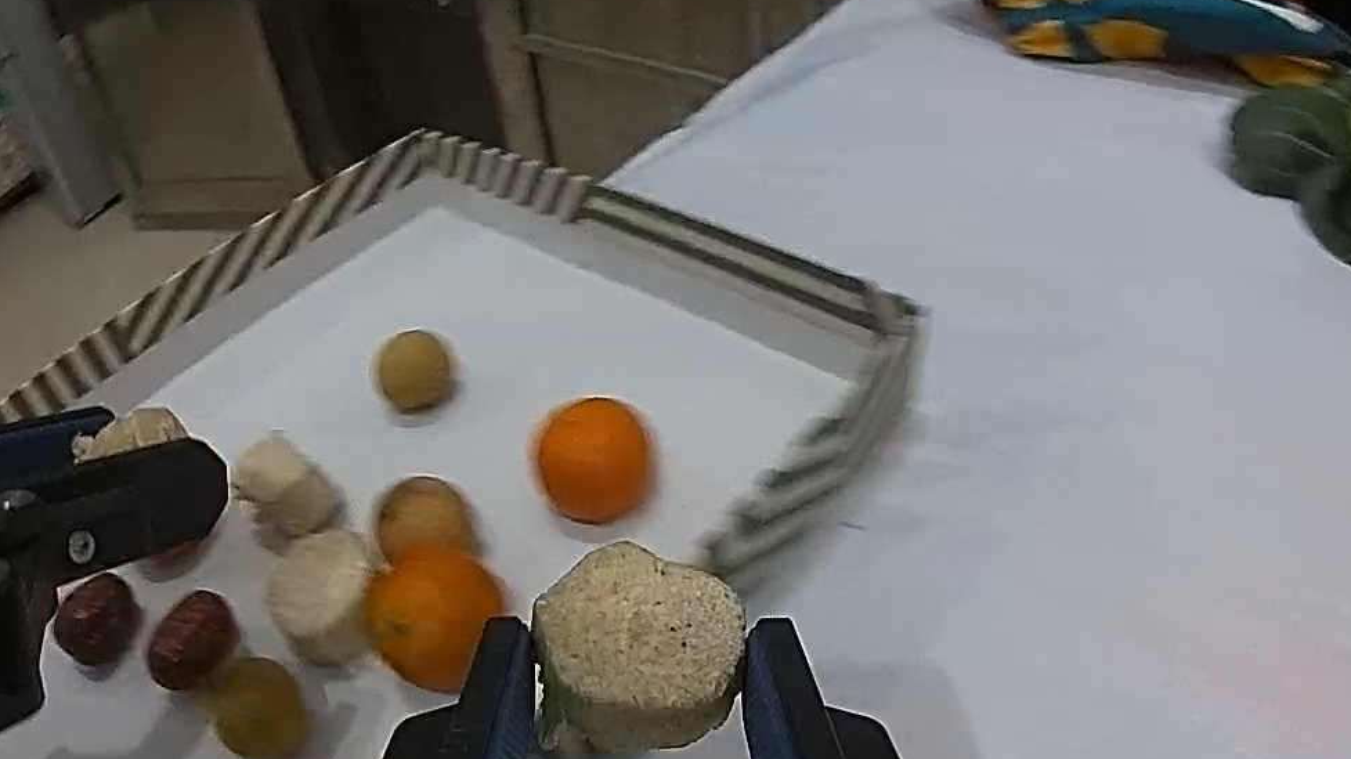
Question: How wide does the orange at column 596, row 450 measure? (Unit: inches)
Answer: 1.2 inches

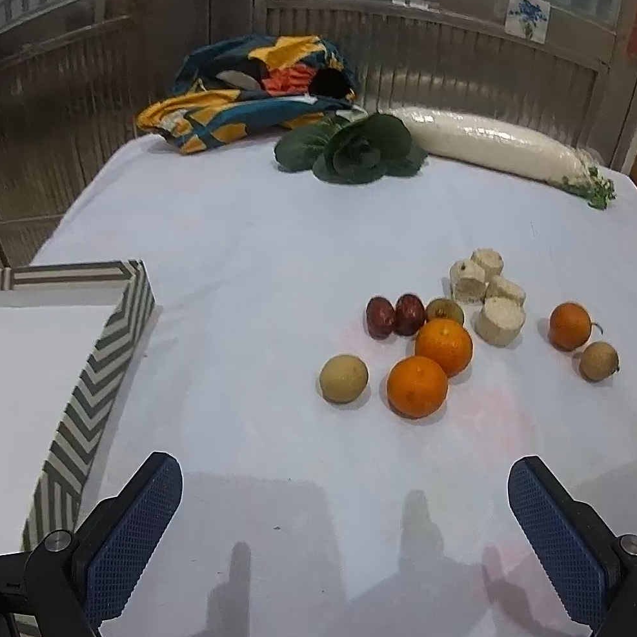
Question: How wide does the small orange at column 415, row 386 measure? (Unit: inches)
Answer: 1.2 inches

